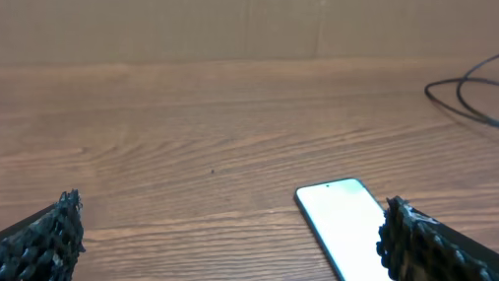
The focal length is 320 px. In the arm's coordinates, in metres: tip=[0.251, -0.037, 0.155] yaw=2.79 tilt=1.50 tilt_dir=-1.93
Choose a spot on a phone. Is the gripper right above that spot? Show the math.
Phone: pixel (341, 210)
Where the gripper would land: below the picture
Error right in the picture ≈ 0.110 m
Error up in the picture ≈ 0.149 m
Picture right, in the arm's axes = (cos(yaw), sin(yaw)) = (cos(2.79), sin(2.79)) = (-0.939, 0.344)
Picture up, in the arm's axes = (-sin(yaw), cos(yaw)) = (-0.344, -0.939)
Move = error right · picture right + error up · picture up = 0.110 · (-0.939, 0.344) + 0.149 · (-0.344, -0.939) = (-0.155, -0.102) m
New position = tip + move = (0.251, -0.037) + (-0.155, -0.102) = (0.096, -0.139) m
Distance to move = √((-0.155)² + (-0.102)²) = 0.186 m
Lined up (within 0.02 m)? 0.186 ≥ 0.02, so no
